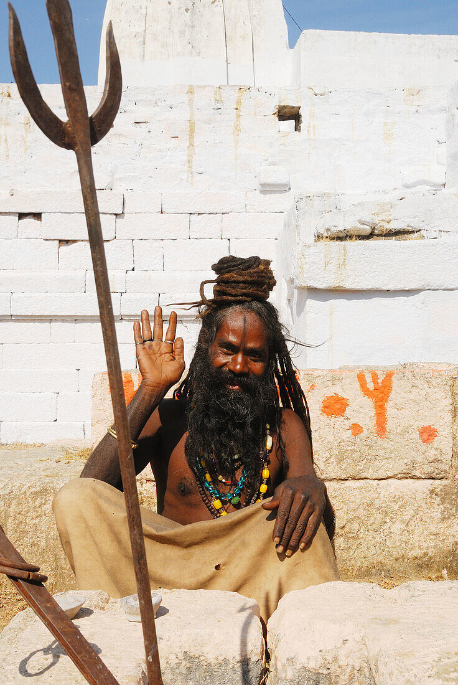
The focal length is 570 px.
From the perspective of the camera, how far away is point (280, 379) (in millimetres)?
3070

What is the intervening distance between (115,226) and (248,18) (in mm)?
6421

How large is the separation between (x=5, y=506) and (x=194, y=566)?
1255 mm

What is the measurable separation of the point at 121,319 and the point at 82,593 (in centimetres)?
561

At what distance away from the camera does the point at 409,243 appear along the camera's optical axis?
4.81 metres

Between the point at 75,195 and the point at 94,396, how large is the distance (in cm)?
485

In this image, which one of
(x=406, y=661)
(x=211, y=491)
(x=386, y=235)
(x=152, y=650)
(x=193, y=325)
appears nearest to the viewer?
(x=152, y=650)

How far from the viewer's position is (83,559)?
2.31 meters

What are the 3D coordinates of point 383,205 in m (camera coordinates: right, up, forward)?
(1.41, 1.24, 5.16)

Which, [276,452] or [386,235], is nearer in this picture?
[276,452]

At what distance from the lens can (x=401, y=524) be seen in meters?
3.21

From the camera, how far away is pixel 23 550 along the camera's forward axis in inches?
123

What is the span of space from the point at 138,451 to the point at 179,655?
1.19m

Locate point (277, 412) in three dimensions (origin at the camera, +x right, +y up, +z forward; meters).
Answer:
(0.24, -0.36, 2.88)

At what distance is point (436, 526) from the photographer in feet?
10.5

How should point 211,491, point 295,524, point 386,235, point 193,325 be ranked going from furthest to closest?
point 193,325 → point 386,235 → point 211,491 → point 295,524

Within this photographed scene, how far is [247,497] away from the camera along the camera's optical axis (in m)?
2.71

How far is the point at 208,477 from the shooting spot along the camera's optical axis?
8.95 feet

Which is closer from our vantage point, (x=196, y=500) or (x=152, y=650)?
(x=152, y=650)

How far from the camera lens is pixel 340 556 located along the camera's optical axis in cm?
319

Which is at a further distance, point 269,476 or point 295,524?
point 269,476

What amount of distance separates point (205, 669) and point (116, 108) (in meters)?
1.56

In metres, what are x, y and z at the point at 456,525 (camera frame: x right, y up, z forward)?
(1.29, -1.04, 3.22)
